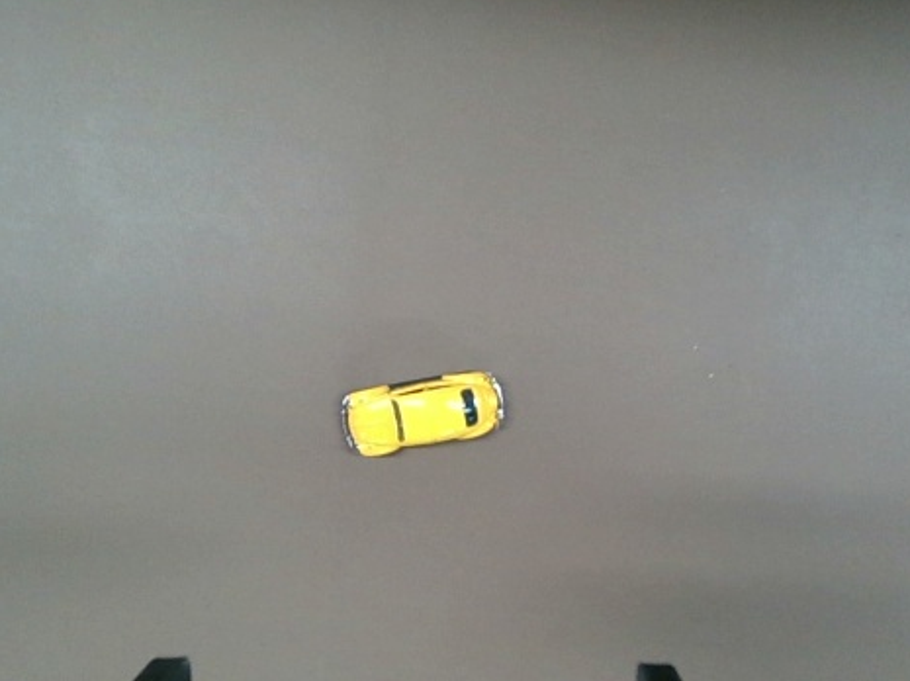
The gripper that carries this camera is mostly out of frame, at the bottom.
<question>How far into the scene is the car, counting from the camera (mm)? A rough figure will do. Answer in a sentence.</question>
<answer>The camera is 512 millimetres from the car.</answer>
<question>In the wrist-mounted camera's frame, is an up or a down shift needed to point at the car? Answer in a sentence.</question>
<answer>Go up.</answer>
